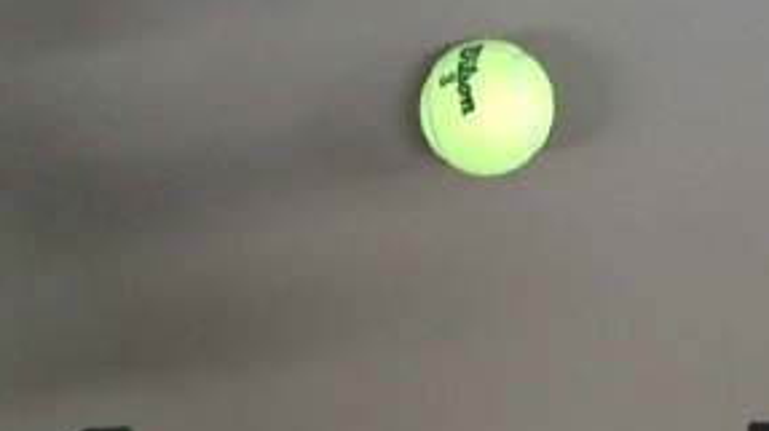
[INFO] measured depth of the tennis ball located at (486, 89): 510 millimeters
[INFO] the tennis ball located at (486, 89) width: 66 millimeters
